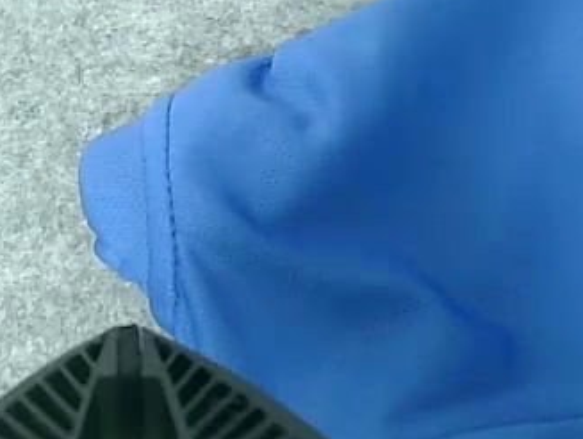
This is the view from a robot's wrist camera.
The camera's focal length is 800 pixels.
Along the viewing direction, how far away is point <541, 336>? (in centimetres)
19.0cm
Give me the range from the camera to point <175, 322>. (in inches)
7.4in
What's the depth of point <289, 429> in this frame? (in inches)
3.9in
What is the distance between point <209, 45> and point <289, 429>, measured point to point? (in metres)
0.156m
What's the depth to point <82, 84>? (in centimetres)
23.6cm
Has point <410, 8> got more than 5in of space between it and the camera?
Yes
